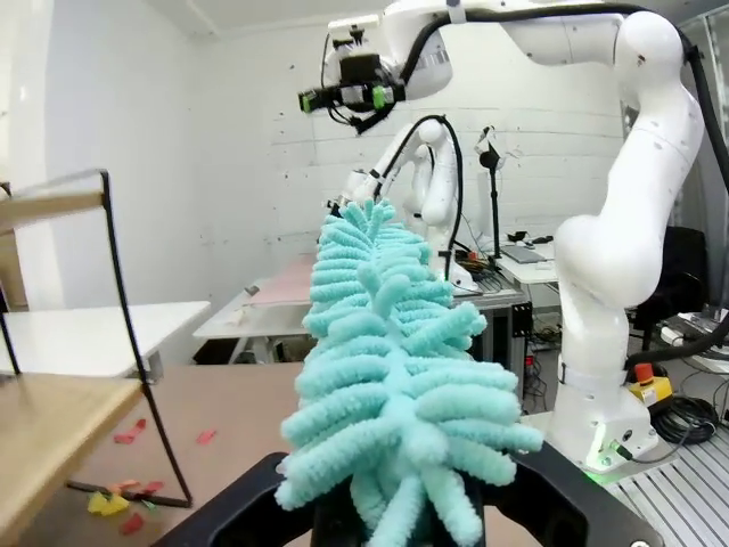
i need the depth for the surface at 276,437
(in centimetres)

53.1 centimetres

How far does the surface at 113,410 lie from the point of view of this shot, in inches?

11.6 inches

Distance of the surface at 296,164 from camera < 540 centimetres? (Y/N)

Y

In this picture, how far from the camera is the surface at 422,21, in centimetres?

51.9 centimetres

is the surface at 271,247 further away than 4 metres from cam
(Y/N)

N

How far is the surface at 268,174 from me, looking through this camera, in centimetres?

315.7 centimetres

